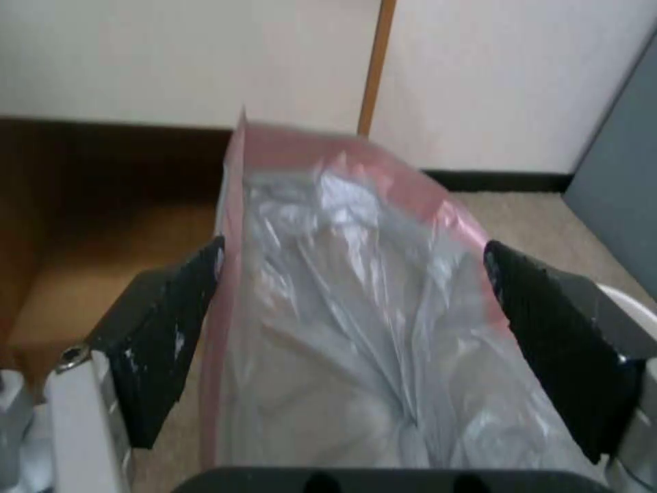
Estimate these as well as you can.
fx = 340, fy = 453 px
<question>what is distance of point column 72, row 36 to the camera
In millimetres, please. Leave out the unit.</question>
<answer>235</answer>
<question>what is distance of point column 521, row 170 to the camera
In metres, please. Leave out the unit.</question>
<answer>0.856</answer>
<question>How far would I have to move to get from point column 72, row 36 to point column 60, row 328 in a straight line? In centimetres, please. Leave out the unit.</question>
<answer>28.1</answer>
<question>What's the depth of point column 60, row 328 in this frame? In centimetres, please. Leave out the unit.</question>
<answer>39.5</answer>
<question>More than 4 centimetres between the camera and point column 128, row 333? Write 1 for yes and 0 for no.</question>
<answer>1</answer>
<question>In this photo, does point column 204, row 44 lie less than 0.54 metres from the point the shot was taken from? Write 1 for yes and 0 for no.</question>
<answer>1</answer>
